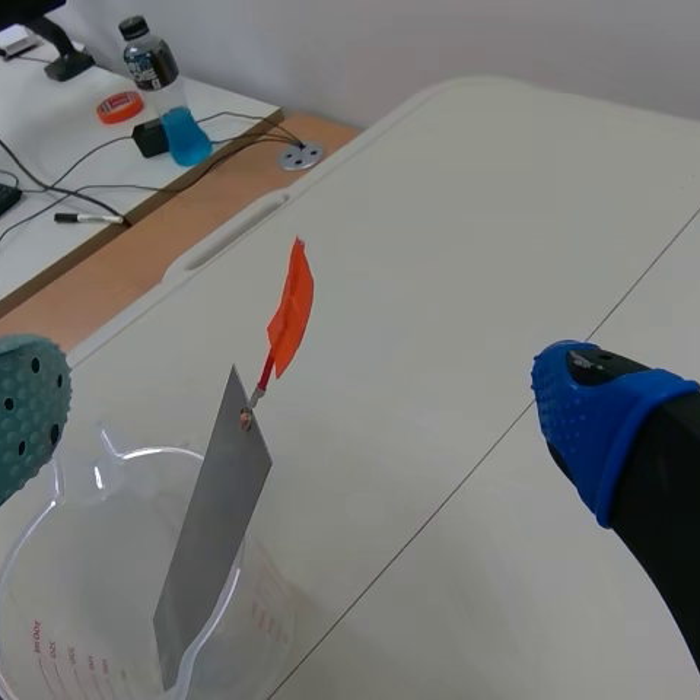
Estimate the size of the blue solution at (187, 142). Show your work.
Real size ≈ 8.7 cm
Edges: (166, 113), (199, 160)
Size in pixels = √((199 − 166)² + (160 − 113)²) = 57 px
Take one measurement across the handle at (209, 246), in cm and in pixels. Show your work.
Real size ≈ 12.2 cm
Edges: (164, 280), (285, 191)
Size in pixels = √((285 − 164)² + (280 − 191)²) = 150 px
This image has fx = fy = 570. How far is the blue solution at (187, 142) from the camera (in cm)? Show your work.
Depth = focal length × real size / size in pixels = 570 × 8.7 / 57 = 87.0 cm
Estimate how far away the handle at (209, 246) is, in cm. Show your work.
Depth = focal length × real size / size in pixels = 570 × 12.2 / 150 = 46.4 cm
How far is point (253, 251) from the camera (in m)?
0.423
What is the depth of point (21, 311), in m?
0.803
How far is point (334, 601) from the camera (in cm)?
26.2
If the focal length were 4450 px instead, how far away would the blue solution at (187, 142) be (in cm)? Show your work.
Depth = focal length × real size / size in pixels = 4450 × 8.7 / 57 = 679.2 cm
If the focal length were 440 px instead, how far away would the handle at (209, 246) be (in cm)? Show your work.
Depth = focal length × real size / size in pixels = 440 × 12.2 / 150 = 35.8 cm
